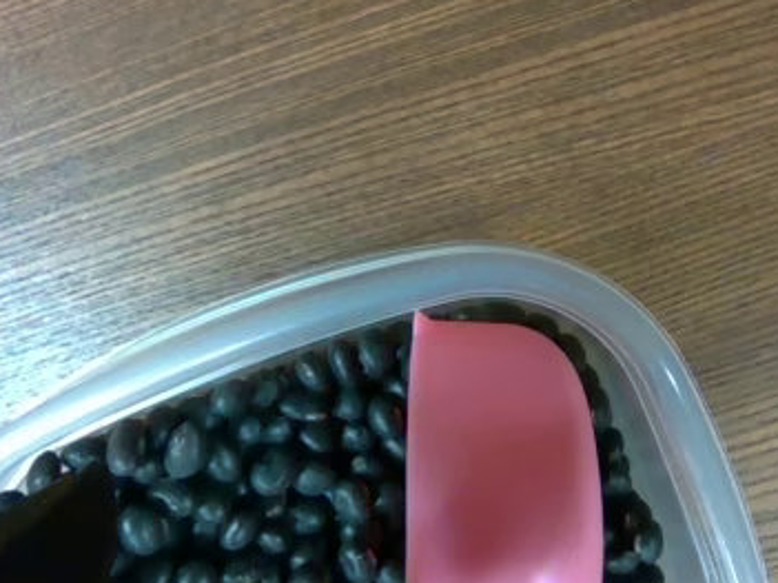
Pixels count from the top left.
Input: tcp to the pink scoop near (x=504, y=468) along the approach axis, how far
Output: about 3.1 cm
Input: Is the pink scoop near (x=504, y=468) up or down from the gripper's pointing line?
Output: down
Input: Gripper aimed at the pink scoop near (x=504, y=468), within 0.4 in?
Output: no
